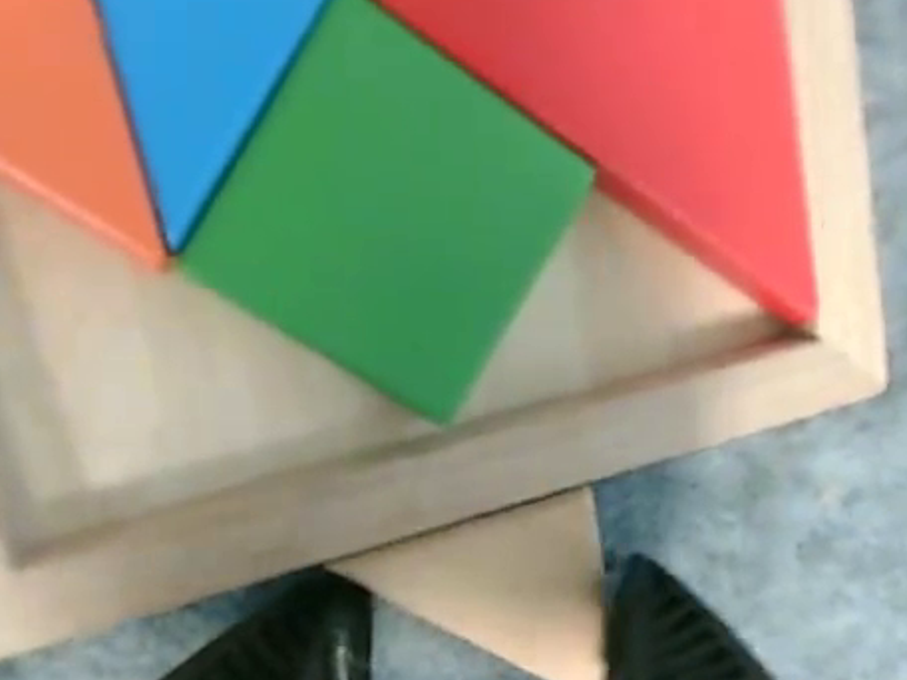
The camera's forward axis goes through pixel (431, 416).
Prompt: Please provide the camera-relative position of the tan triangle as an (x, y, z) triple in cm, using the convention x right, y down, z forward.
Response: 1.0, 2.2, 11.5

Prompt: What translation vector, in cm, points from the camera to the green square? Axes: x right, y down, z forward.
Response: -0.5, -2.0, 9.8

